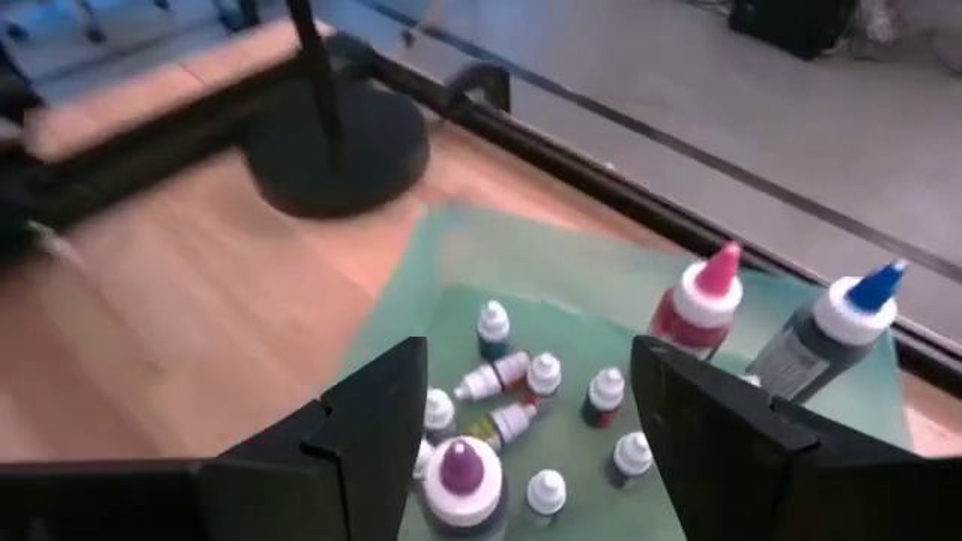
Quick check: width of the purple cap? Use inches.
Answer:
0.6 inches.
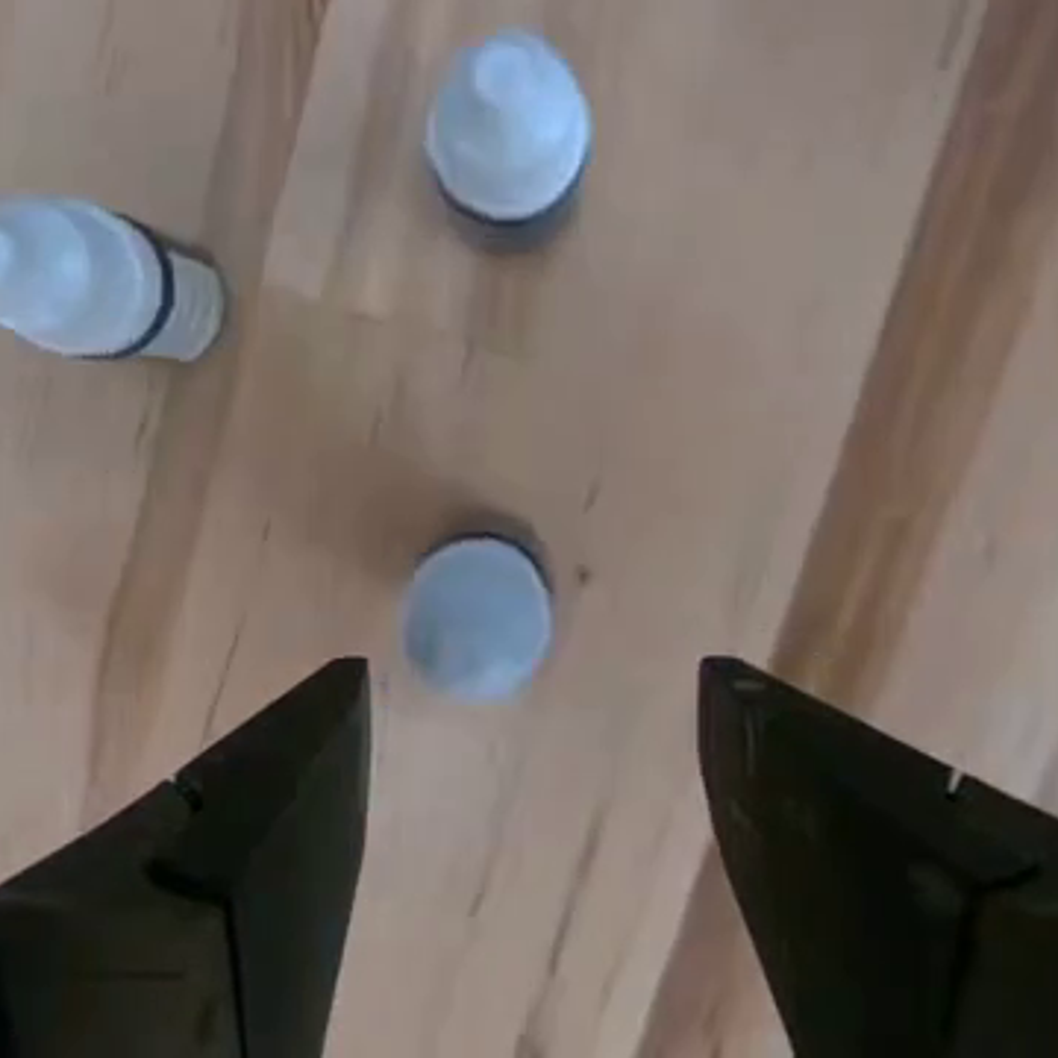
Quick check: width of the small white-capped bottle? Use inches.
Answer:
0.7 inches.
